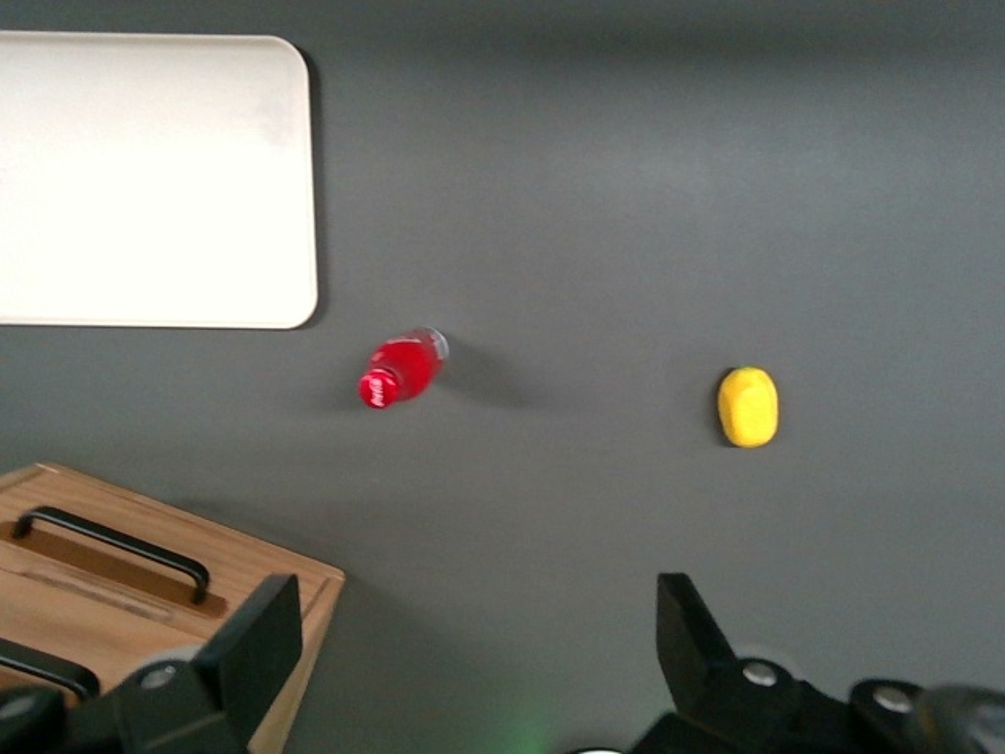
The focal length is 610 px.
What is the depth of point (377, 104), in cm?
56.0
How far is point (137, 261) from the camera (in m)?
0.589
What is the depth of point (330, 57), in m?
0.553
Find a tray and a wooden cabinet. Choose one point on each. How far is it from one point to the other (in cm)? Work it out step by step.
Tray: pixel (159, 179), depth ≈ 57.4 cm
Wooden cabinet: pixel (143, 603), depth ≈ 49.2 cm
Offset across the image ≈ 37.7 cm
Depth offset = 57.4 - 49.2 = 8.2 cm
Total distance = √(offset across the image² + depth offset²) = √(37.7² + 8.2²) = 38.6 cm
